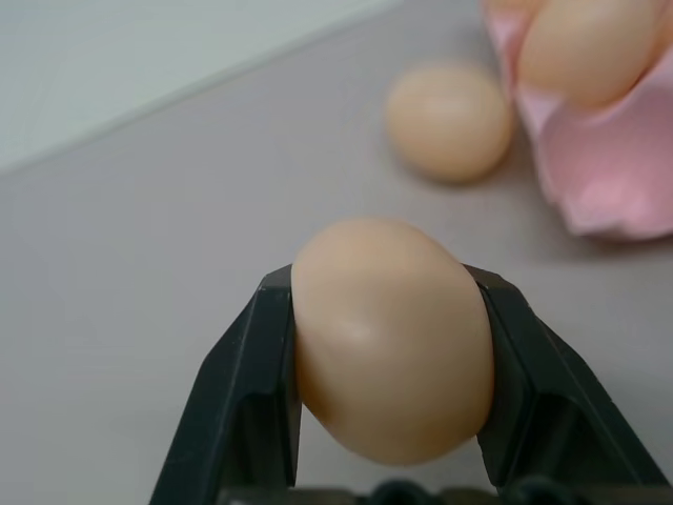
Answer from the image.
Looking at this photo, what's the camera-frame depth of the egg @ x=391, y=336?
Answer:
Approximately 6.7 centimeters.
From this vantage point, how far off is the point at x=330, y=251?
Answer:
That's 7.8 centimeters.
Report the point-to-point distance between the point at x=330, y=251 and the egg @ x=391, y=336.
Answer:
Around 2.0 centimeters.
